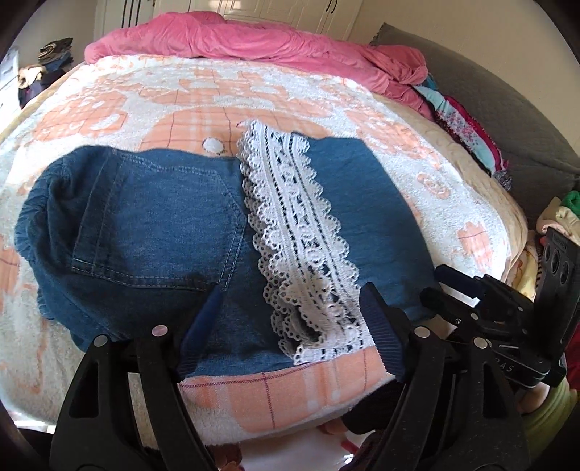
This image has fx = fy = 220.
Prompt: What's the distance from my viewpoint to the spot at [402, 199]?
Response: 8.9 inches.

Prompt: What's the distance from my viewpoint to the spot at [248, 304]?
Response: 4.9 inches.

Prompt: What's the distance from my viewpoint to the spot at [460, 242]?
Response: 9.7 inches.

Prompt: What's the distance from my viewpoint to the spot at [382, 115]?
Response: 19.6 inches.

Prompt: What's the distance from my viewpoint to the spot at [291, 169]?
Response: 7.4 inches.

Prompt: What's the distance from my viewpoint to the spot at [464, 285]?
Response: 6.5 inches.

